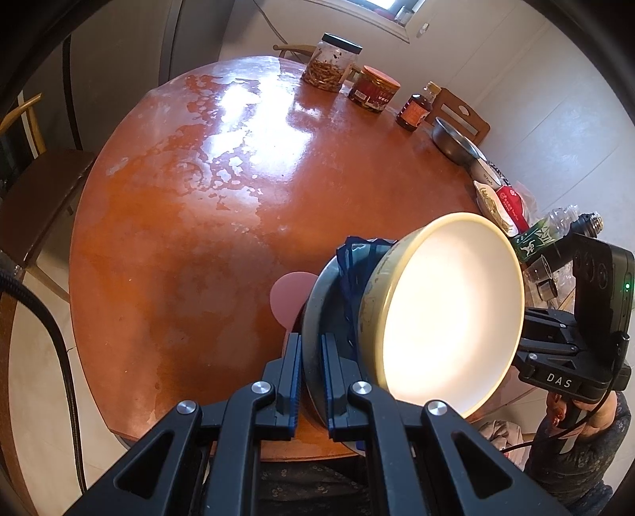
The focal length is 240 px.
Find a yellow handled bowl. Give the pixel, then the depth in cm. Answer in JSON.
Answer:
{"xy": [448, 310], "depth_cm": 13.4}

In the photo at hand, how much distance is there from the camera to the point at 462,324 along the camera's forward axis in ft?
0.449

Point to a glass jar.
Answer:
(331, 64)

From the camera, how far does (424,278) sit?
125 mm

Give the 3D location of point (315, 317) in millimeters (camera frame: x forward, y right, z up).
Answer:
(126, 0, -21)

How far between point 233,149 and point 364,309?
0.826ft

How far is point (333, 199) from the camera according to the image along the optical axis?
10.82 inches

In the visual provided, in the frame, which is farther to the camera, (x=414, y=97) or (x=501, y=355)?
(x=414, y=97)

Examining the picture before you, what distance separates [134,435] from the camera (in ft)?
0.354

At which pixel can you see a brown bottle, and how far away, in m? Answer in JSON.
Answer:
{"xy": [417, 108], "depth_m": 0.449}

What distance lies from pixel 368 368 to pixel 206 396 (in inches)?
4.61

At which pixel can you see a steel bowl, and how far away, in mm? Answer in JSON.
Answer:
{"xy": [456, 143], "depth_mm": 488}

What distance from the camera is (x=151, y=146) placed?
0.208 meters

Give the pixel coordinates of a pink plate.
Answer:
[287,296]

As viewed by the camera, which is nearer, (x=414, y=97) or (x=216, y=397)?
(x=216, y=397)

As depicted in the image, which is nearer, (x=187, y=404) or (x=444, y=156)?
(x=187, y=404)

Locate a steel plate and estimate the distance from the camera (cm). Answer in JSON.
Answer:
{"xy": [317, 313], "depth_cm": 12.7}

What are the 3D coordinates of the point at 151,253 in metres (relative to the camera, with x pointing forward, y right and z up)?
(0.168, -0.136, 0.019)

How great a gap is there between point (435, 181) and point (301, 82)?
0.371 meters

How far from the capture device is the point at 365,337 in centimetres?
10.3

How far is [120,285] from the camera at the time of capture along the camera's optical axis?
0.148 m

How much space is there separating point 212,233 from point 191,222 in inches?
0.93

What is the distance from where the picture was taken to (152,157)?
20.4cm
